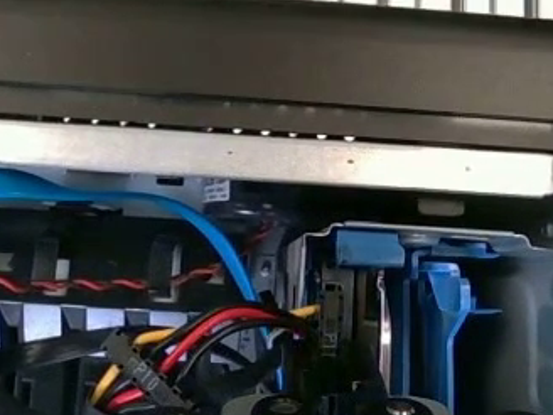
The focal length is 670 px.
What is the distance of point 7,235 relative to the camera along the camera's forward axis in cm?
21.8

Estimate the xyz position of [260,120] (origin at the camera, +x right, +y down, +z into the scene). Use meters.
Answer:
(-0.004, -0.021, 0.156)

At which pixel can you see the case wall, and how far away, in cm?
(176, 54), 15.7 cm

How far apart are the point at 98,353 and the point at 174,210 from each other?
62 millimetres

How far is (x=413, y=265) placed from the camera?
0.197m

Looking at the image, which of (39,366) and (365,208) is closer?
(365,208)

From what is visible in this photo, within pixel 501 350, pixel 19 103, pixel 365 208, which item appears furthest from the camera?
pixel 501 350

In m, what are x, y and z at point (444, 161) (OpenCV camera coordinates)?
(0.040, -0.011, 0.158)

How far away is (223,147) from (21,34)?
5.6 cm

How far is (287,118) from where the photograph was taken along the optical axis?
0.515ft

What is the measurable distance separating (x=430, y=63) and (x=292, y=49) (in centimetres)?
3.4

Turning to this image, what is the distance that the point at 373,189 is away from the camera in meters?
0.159

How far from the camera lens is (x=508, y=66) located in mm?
163

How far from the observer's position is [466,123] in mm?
160

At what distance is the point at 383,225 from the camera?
0.563 ft

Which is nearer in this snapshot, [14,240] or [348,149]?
[348,149]

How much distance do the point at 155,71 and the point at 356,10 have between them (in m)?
0.053

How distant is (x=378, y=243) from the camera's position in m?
0.169

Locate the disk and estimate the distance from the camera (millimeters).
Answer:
(348, 336), 173 millimeters
